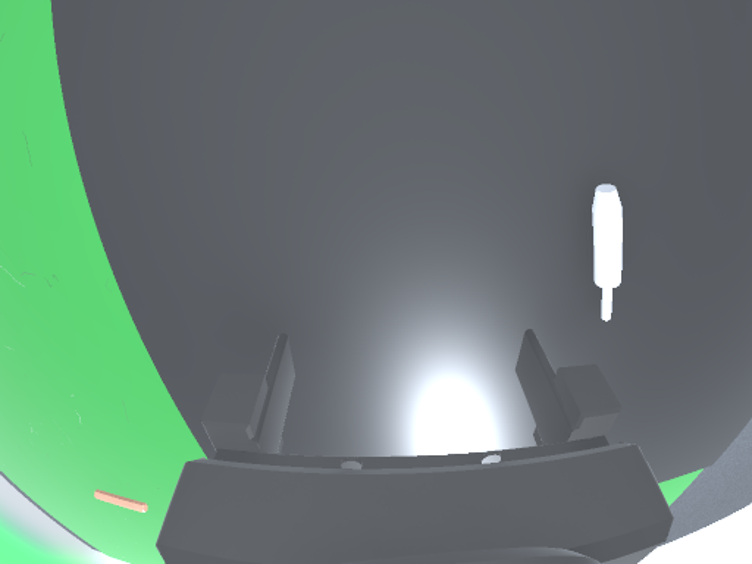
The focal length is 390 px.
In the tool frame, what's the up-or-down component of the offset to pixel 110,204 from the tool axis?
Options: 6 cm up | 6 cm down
6 cm up

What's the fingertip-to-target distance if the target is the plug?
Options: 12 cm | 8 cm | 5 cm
8 cm

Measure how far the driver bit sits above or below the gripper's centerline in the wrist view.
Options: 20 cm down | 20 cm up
20 cm down

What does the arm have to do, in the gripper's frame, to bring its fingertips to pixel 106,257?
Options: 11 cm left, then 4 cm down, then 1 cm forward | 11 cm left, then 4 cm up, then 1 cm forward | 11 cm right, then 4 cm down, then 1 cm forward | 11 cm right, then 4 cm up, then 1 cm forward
11 cm left, then 4 cm up, then 1 cm forward

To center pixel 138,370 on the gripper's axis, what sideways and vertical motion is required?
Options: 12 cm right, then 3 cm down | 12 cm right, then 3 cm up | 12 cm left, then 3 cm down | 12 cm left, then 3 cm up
12 cm left, then 3 cm down

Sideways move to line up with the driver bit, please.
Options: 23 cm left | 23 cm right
23 cm left

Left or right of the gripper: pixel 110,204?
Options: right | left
left

